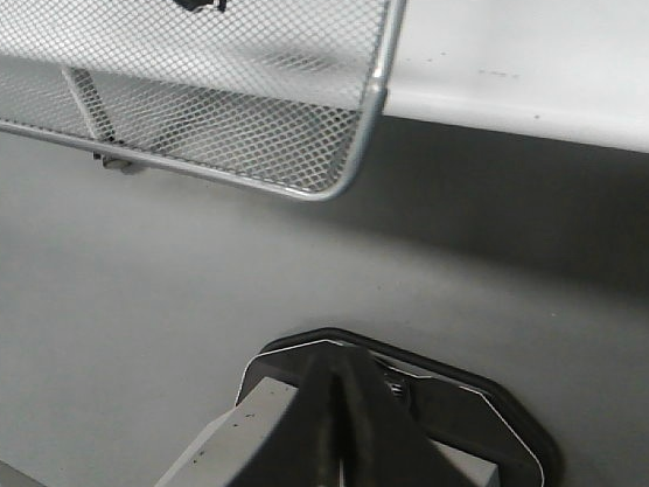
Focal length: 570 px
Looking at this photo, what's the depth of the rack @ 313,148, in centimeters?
Around 25.0 cm
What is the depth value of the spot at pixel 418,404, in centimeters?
Around 94.2 cm
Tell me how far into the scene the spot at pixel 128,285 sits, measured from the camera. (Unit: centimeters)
Around 128.4 cm
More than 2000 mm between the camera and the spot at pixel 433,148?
No
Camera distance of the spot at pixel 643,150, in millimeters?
Around 276 mm
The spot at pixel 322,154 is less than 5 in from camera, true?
No
